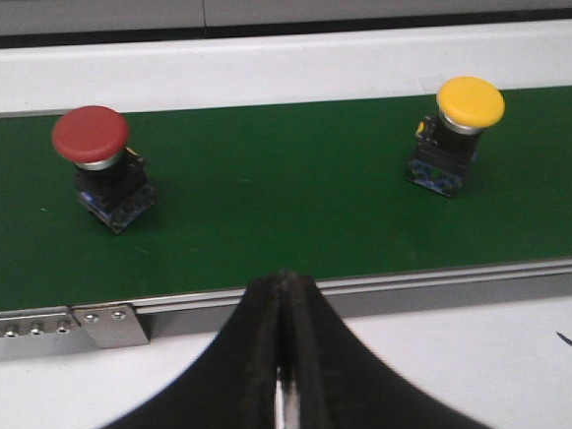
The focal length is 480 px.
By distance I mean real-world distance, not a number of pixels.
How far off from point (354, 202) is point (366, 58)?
0.781 feet

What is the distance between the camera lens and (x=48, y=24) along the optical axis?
18.44 inches

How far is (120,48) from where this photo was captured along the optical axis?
48.5 centimetres

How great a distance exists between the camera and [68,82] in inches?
18.01

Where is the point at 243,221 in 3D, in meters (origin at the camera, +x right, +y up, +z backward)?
(-0.027, -0.005, -0.313)

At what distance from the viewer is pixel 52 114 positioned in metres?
0.35

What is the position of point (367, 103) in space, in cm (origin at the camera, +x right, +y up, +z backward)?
(6.4, 8.6, -37.5)

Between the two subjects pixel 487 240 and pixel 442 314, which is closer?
pixel 487 240

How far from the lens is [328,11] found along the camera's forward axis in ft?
1.66

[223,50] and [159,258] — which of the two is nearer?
[159,258]

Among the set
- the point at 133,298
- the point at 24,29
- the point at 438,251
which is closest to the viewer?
the point at 133,298

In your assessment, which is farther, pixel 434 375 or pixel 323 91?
pixel 323 91

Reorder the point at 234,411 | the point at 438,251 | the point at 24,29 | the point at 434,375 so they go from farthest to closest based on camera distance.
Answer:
1. the point at 24,29
2. the point at 434,375
3. the point at 438,251
4. the point at 234,411

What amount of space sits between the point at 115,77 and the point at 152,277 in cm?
26.1

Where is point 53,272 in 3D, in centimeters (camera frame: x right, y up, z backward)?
(-13.7, -3.4, -28.6)

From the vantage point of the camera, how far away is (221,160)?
0.34 meters

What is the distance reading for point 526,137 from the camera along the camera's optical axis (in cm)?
36.5

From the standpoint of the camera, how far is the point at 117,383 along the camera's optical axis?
0.32 meters

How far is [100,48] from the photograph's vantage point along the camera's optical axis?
19.03 inches

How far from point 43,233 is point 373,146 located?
229 millimetres

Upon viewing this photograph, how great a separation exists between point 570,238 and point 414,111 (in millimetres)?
138

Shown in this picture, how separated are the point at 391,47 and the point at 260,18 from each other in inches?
5.59

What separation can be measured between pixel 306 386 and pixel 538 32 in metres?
0.58
